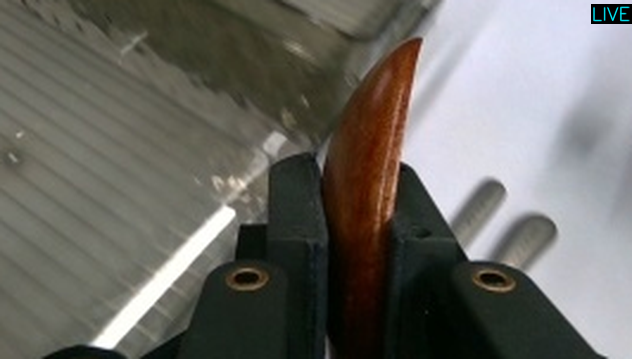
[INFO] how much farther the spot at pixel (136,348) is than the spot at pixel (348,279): 4.6 inches
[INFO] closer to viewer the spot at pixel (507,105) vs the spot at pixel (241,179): the spot at pixel (241,179)
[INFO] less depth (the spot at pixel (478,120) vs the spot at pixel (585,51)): the spot at pixel (478,120)
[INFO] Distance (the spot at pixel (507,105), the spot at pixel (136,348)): 9.6 inches
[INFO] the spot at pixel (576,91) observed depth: 13.1 inches
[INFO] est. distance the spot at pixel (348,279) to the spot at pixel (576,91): 12.1 inches
